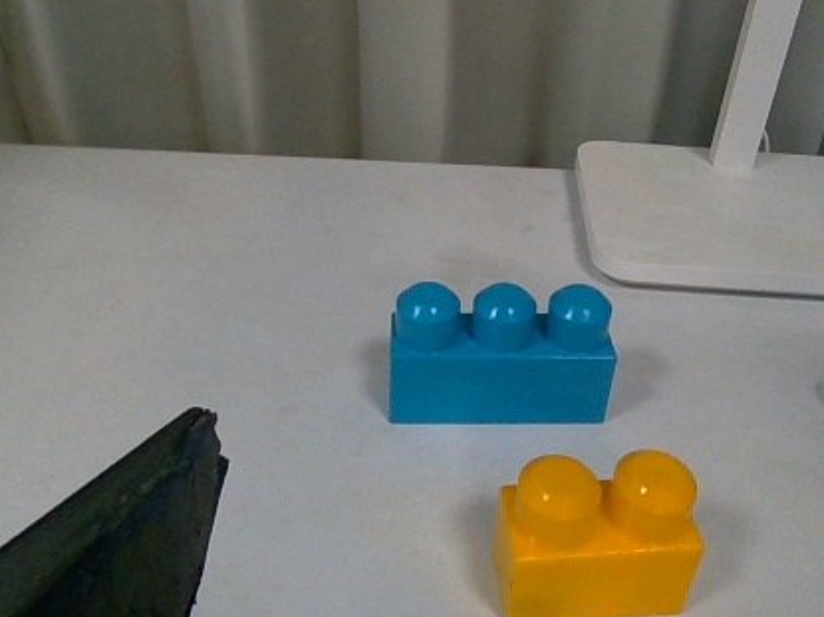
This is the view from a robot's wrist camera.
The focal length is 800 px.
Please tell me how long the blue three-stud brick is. 96 mm
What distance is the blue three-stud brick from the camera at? 333 mm
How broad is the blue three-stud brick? 64 mm
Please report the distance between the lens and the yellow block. 255 mm
